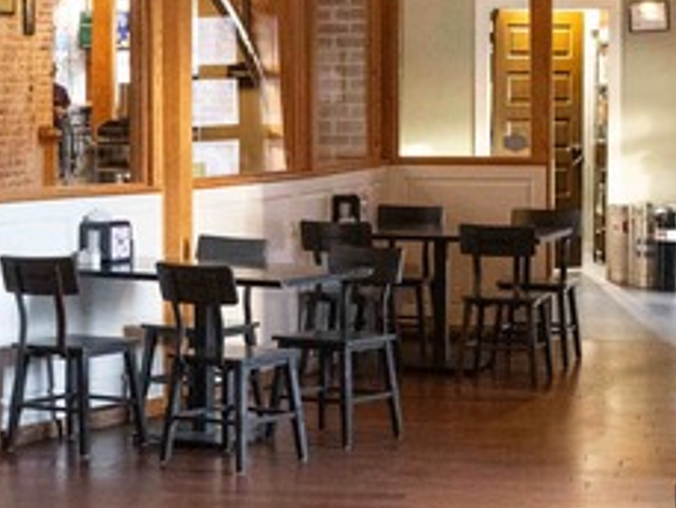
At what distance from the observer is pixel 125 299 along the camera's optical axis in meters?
9.86

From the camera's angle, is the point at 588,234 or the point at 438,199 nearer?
the point at 438,199

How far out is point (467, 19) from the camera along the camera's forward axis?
16.2 metres

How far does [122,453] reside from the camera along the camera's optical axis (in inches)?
358

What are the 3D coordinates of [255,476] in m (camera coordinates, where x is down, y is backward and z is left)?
(0.86, -8.50, 0.32)

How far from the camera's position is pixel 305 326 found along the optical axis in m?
11.6

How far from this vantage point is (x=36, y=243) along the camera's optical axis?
934cm

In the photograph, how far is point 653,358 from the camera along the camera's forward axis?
39.0 ft

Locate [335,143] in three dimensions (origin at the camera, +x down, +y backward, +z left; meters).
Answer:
(-0.67, -13.21, 0.02)

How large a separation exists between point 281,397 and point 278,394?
4 centimetres

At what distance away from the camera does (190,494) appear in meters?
8.16

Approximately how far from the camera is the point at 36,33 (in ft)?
49.5

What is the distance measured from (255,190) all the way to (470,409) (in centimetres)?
176

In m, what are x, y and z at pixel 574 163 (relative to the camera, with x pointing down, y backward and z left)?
(-0.70, -17.10, -1.84)

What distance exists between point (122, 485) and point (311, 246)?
2.91m

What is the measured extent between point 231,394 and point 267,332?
7.60 ft

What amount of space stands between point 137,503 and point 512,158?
5.35 meters

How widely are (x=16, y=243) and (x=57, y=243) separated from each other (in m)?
0.27

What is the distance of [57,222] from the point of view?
945 cm
